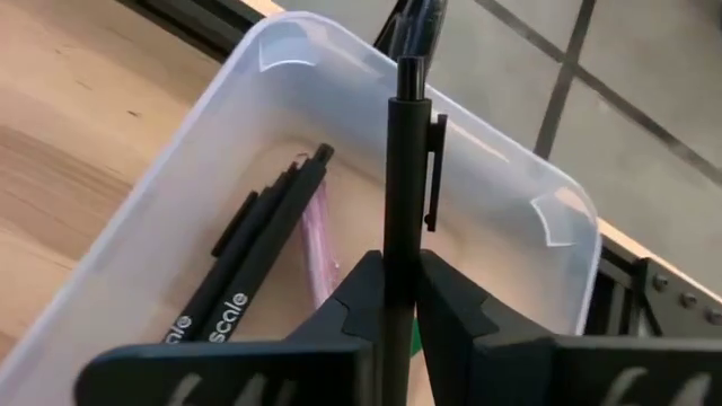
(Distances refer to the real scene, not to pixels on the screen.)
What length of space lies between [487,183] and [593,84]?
70.40 inches

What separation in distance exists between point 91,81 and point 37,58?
1.9cm

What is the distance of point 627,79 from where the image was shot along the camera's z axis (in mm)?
1677

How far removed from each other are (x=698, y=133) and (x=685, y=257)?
0.68 meters

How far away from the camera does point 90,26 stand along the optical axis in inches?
5.80

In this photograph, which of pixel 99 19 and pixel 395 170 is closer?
pixel 395 170

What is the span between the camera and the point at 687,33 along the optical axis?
194.5 cm

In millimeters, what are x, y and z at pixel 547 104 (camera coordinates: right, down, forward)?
(725, -398, 1464)

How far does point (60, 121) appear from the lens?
136 mm

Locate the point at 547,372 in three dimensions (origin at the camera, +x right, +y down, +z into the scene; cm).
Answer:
(1.9, 1.8, 3.8)

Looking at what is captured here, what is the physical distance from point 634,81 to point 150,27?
209.4 centimetres

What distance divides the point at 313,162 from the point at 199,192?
4.6 centimetres

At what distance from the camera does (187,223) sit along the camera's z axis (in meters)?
0.14

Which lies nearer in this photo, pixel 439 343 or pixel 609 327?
pixel 439 343

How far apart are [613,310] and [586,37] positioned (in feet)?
6.21

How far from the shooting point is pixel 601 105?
5.146ft

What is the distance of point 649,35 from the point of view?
1818 millimetres

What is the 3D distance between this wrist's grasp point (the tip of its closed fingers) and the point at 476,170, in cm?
6.6

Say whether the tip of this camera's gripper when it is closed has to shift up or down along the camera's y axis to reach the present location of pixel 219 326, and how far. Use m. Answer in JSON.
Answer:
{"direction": "down", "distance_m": 0.025}

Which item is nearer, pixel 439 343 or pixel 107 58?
pixel 439 343

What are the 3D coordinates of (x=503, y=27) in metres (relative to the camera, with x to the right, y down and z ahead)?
(0.556, -0.717, 1.483)

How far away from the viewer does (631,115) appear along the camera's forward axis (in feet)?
5.31

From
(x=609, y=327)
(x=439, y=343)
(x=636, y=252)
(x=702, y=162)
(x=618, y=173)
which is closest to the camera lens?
(x=439, y=343)

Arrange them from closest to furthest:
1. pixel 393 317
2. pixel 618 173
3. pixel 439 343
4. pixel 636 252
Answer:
pixel 439 343
pixel 393 317
pixel 636 252
pixel 618 173

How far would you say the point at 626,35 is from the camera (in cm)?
175.6

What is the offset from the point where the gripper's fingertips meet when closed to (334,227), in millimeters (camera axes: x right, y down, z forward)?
(-25, -8, 52)

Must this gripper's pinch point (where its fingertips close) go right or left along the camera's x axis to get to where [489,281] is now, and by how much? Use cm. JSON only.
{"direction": "right", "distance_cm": 4.8}
